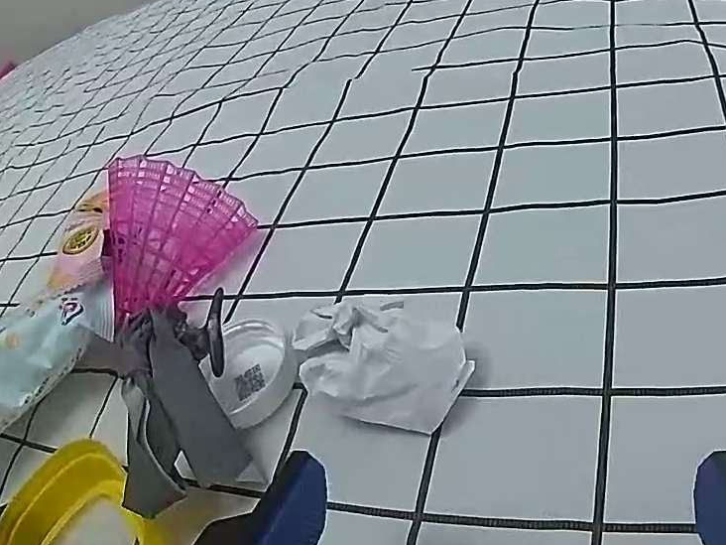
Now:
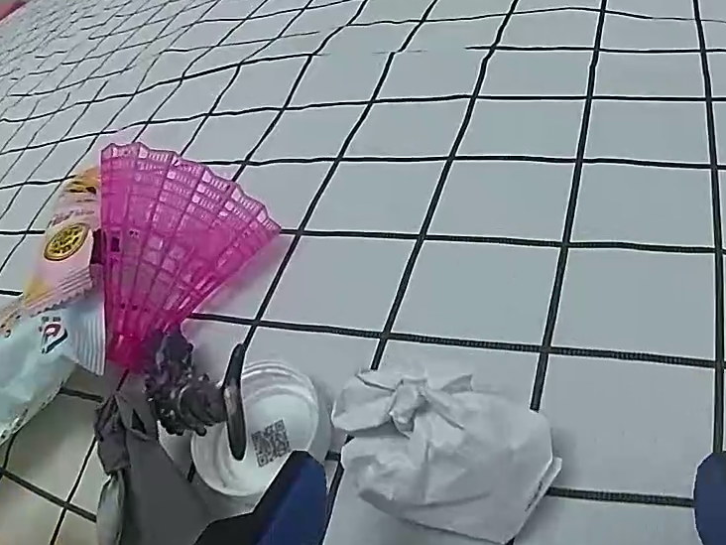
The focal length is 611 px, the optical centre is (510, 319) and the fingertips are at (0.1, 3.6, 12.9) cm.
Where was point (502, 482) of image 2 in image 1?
[425, 374]
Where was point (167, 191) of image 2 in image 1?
[163, 192]
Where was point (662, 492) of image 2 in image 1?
[559, 384]
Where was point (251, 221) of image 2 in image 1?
[233, 215]
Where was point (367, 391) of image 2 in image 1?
[320, 322]
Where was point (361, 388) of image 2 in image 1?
[315, 320]
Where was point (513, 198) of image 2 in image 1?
[445, 181]
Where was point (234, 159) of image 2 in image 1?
[219, 177]
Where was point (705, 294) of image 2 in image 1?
[601, 235]
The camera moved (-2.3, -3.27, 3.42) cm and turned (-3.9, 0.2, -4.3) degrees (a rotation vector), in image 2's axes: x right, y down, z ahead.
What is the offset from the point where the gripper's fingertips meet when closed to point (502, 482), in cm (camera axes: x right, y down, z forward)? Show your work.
Same point in image 1: (425, 374)
Lens distortion: small
Corrected for the turn = (425, 374) rotated by (3.9, -0.2, 4.3) degrees = (421, 326)
Parallax in y = 326 - 482 = -156 px
Pixels from centre = 326 - 319 = 7 px
Depth = (focal length × move down - pixels from centre × move ahead) / parallax = (611 × (-3.27) - 7 × 3.42) / (-156) = (-1997.97 - 23.94) / (-156) = -2021.91 / (-156) = 13.0 cm
Right of the camera = (x - centre x) × depth / focal length = (502 - 510) × 13.0 / 611 = -0.2 cm
Down from the camera = (y - centre y) × depth / focal length = (482 - 319) × 13.0 / 611 = 3.5 cm
From the fingertips = (right, down, depth) - fingertips = (-0.2, 3.5, 13.0) - (0.1, 3.6, 12.9) = (-0.3, -0.1, 0.1) cm
Is that point where the fingertips would close? yes
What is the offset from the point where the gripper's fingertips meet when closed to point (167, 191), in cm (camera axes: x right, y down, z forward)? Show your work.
Same point in image 1: (163, 192)
Lens distortion: too large to triangulate
Estimated depth ≈ 16.9 cm
Right of the camera ≈ -10.9 cm
Down from the camera ≈ -4.1 cm
From the fingertips = (right, down, depth) - fingertips = (-10.9, -4.1, 16.9) - (0.1, 3.6, 12.9) = (-11.0, -7.7, 4.0) cm
Is that point where the fingertips would close? no
